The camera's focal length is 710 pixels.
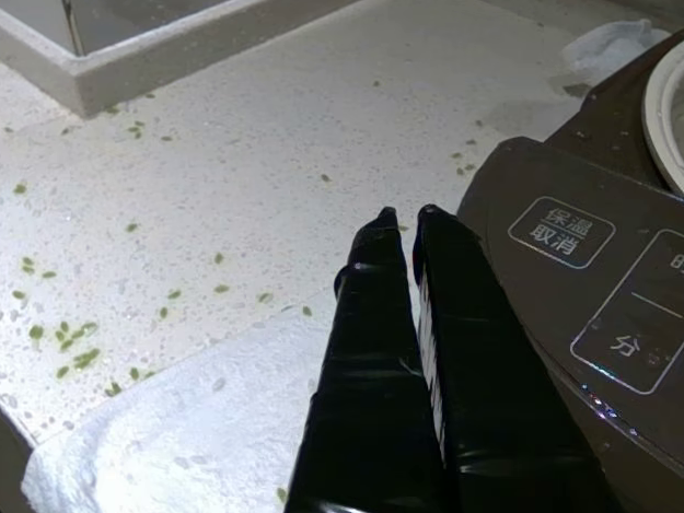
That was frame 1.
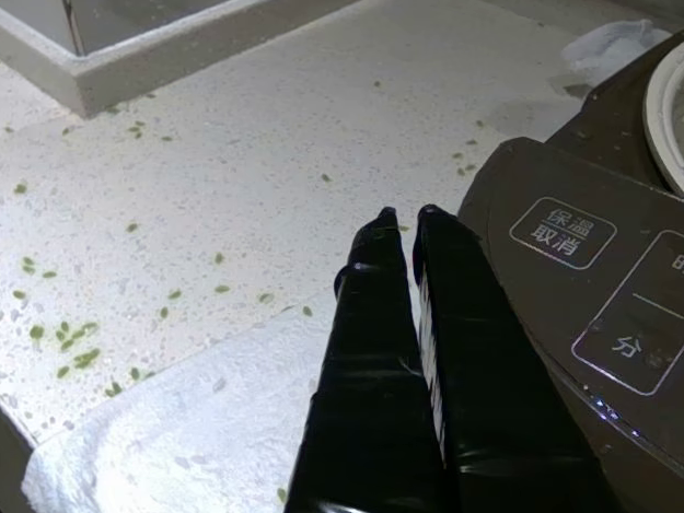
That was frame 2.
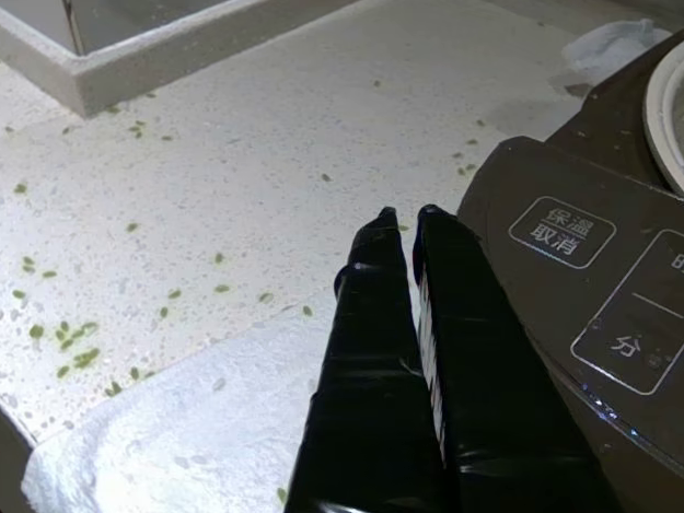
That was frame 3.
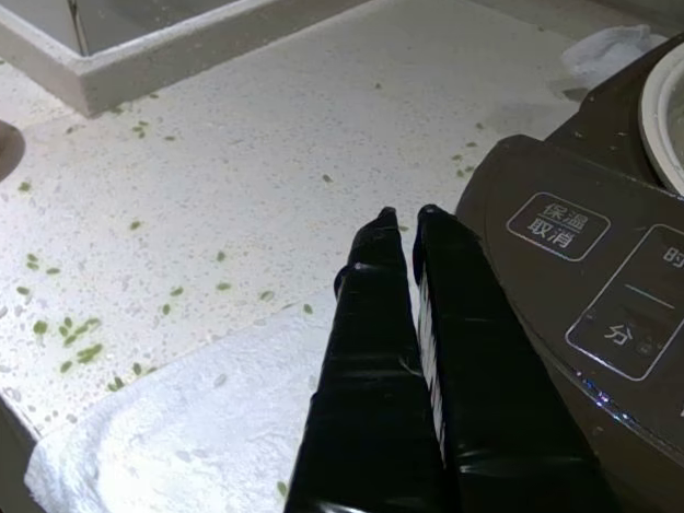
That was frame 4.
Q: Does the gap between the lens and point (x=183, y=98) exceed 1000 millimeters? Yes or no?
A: no
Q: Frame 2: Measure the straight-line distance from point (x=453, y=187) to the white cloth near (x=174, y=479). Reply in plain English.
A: About 278 millimeters.
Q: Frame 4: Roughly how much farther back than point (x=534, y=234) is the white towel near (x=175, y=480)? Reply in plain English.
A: The white towel near (x=175, y=480) is farther by 145 millimeters.
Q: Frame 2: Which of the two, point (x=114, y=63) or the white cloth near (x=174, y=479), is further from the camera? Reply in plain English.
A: The farther one is point (x=114, y=63).
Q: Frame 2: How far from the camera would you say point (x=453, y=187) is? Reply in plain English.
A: 504 millimeters, roughly.
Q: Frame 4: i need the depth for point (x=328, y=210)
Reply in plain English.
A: Maybe 492 millimeters.
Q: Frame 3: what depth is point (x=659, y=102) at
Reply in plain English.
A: It's 278 millimeters away.
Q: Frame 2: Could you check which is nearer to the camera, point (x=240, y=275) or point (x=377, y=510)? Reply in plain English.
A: Closer: point (x=377, y=510)
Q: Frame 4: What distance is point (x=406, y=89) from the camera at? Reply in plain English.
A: Approximately 615 millimeters.
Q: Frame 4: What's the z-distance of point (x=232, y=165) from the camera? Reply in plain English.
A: It's roughly 532 millimeters from the lens.
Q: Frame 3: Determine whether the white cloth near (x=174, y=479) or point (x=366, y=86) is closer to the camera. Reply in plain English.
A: The white cloth near (x=174, y=479), it seems.
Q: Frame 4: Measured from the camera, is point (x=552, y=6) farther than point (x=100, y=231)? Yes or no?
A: yes
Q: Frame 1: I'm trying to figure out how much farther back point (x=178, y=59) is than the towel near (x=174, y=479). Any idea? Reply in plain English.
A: Around 270 millimeters deeper.
